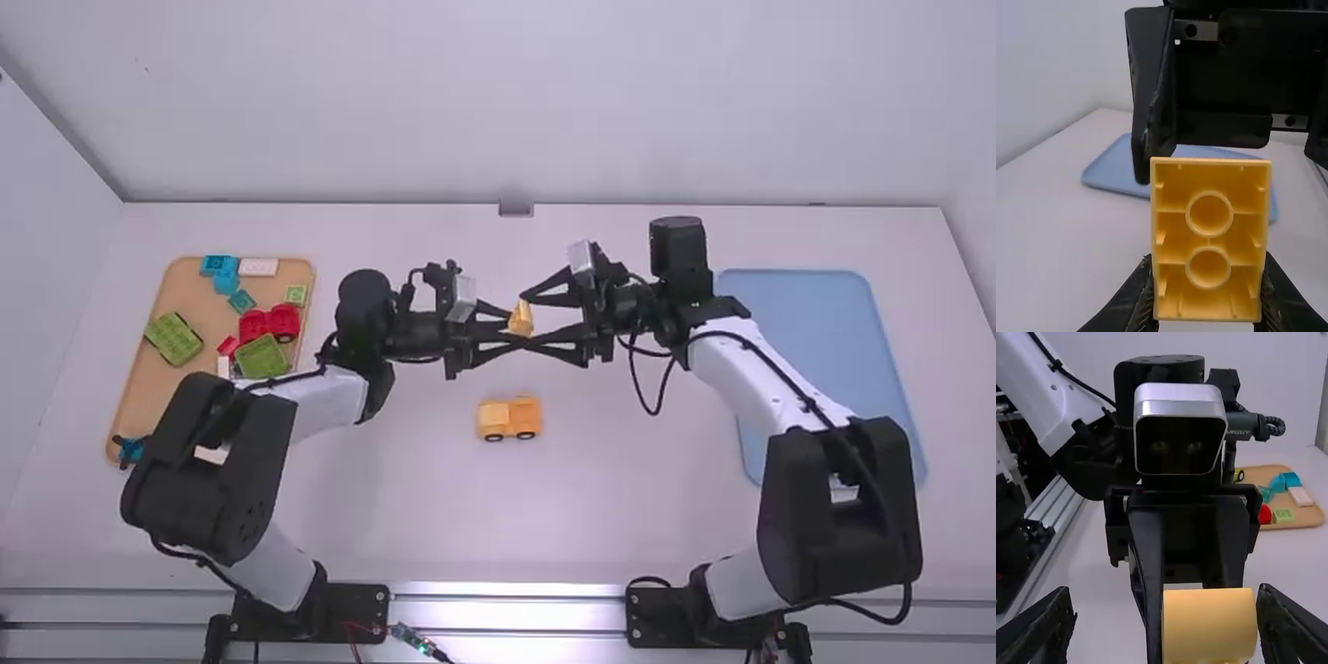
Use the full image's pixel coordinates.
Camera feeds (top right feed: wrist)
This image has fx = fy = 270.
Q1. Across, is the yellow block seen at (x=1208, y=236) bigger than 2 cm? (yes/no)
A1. yes

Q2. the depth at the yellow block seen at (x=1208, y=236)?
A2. 8 cm

